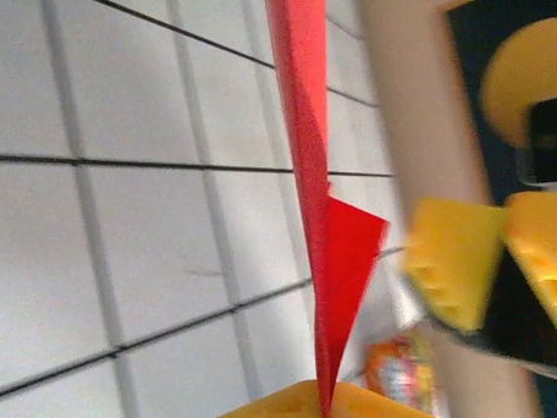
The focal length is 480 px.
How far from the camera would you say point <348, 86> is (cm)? 61.4 centimetres
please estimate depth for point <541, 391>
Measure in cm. 64.2 centimetres
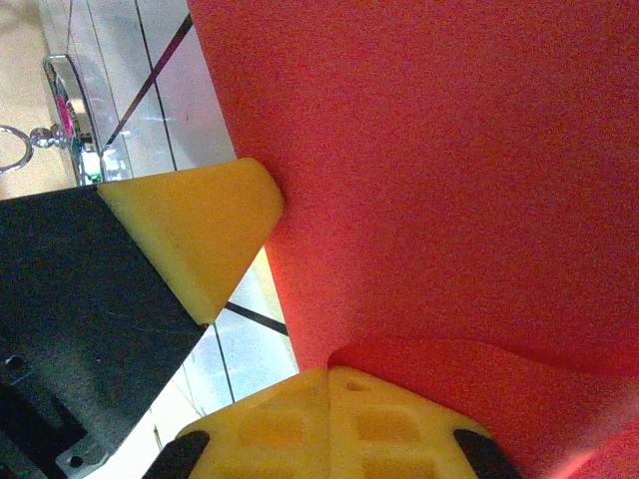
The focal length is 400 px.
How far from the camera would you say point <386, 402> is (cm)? 7.2 centimetres
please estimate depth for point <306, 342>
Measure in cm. 11.3 centimetres
